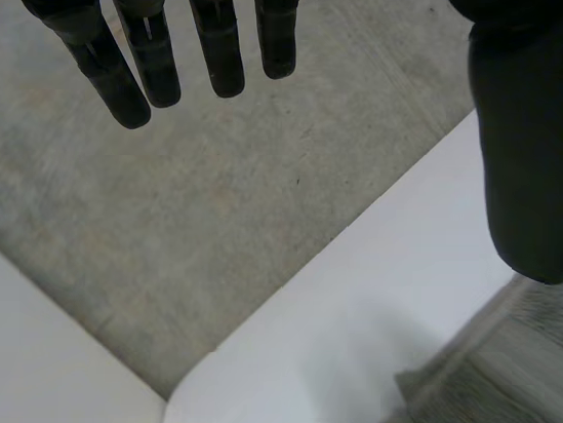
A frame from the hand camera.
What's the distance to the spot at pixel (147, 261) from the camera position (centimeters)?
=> 55.8 centimeters
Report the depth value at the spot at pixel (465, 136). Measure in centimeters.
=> 53.9 centimeters
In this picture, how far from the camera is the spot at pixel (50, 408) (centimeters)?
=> 39.8 centimeters
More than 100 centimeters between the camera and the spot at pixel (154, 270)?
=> no
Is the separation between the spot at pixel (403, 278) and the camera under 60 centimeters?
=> yes
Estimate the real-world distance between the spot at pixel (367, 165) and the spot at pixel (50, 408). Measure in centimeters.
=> 47.9 centimeters
